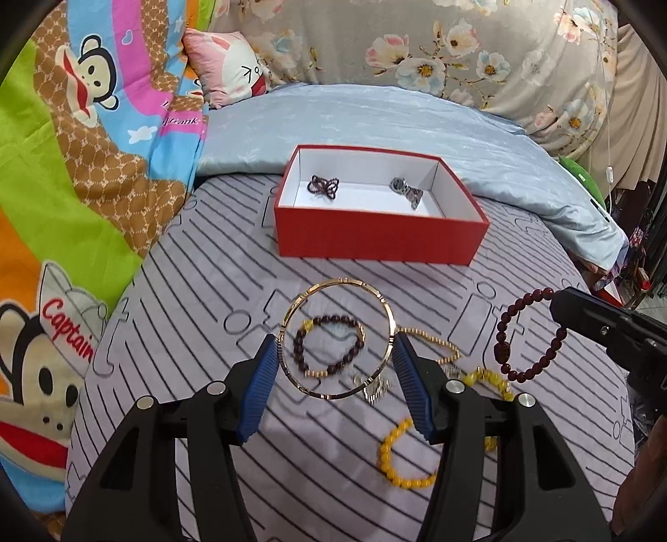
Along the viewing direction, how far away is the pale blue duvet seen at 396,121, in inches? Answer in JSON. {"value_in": 23}
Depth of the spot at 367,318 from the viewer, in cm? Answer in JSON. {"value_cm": 23}
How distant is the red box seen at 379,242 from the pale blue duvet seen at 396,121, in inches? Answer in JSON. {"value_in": 20}
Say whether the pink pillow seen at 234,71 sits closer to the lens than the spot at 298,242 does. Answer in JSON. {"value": false}
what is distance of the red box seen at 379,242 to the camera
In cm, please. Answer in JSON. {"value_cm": 26}
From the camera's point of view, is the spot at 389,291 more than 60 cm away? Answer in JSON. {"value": false}
